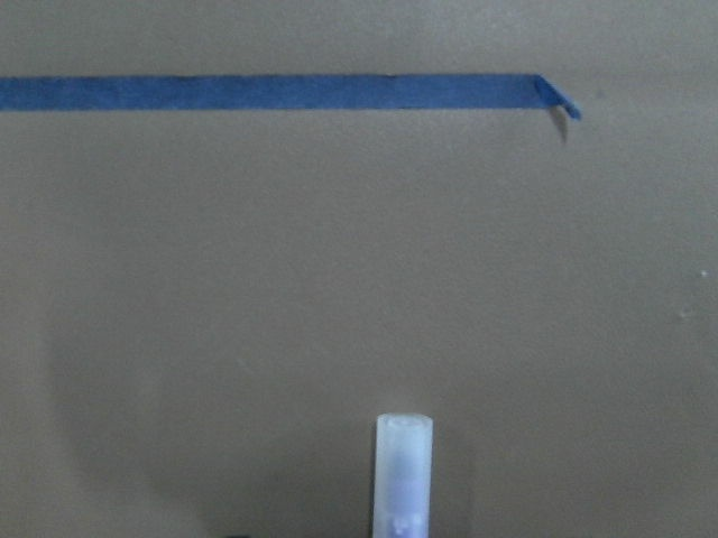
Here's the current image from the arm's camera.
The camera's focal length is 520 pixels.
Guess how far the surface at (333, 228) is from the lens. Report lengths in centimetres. 15.4 cm
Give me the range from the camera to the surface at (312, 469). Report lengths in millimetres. 155 mm
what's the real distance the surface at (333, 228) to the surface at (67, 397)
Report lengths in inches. 3.8 in
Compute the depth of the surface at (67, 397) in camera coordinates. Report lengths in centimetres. 15.6 cm
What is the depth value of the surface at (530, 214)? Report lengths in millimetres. 152 mm
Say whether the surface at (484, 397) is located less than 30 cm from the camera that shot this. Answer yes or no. Yes
